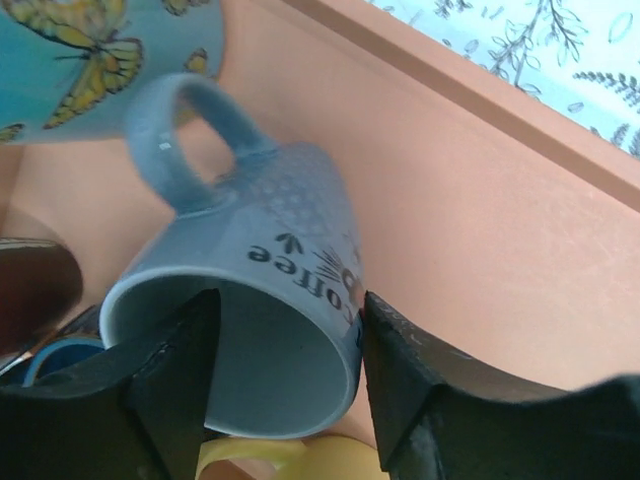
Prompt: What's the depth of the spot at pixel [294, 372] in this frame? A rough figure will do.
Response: The spot at pixel [294, 372] has a depth from the camera of 14 centimeters.

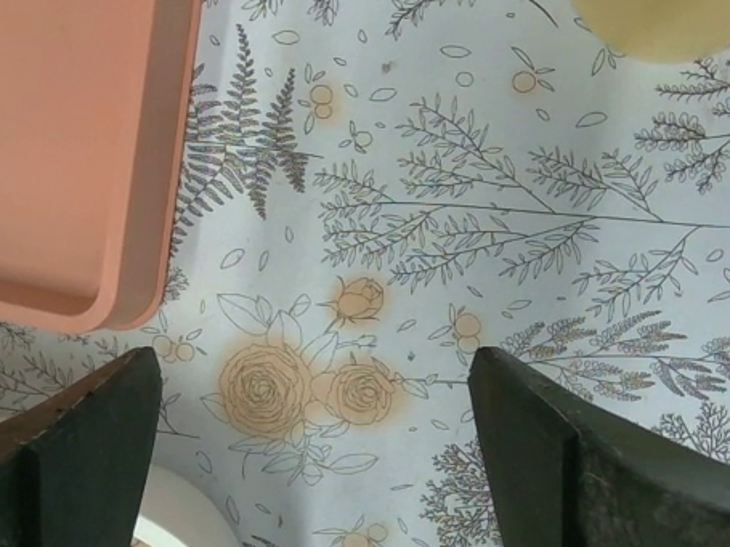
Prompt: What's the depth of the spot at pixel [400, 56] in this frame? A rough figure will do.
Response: The spot at pixel [400, 56] has a depth from the camera of 27 centimeters.

